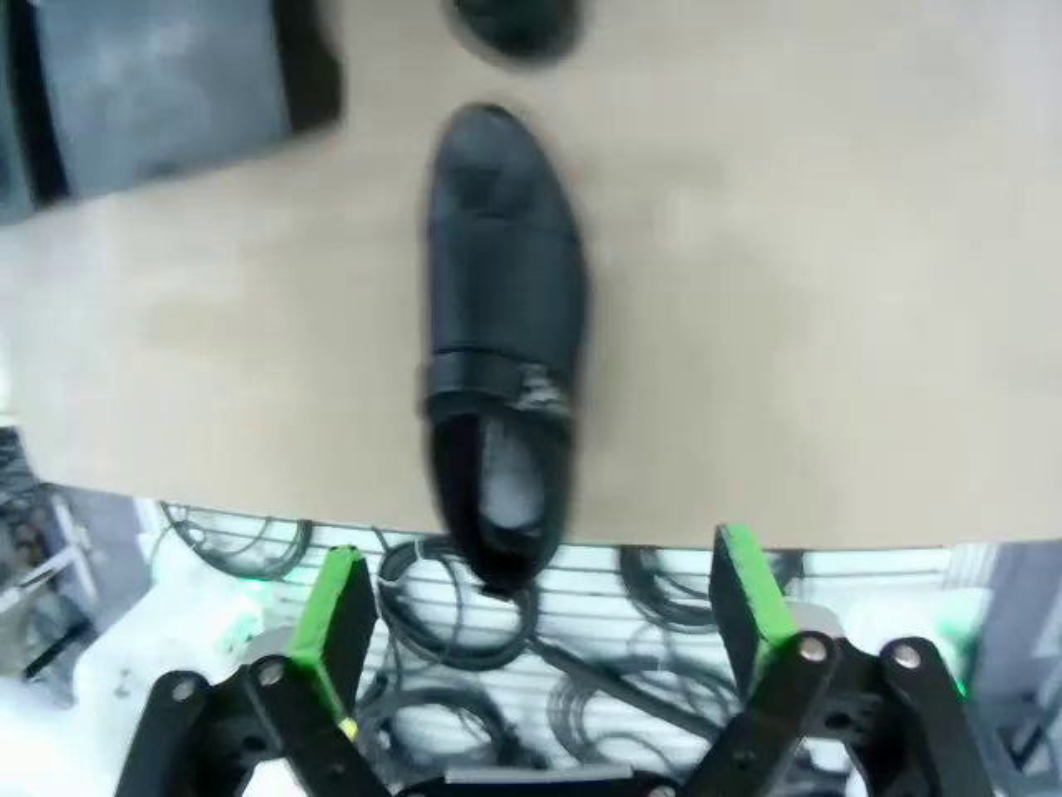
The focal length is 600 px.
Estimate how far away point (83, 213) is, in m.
0.405
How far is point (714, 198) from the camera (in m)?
0.313
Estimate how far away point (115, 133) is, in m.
0.301
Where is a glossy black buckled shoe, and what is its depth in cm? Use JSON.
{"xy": [506, 264], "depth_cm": 30.3}
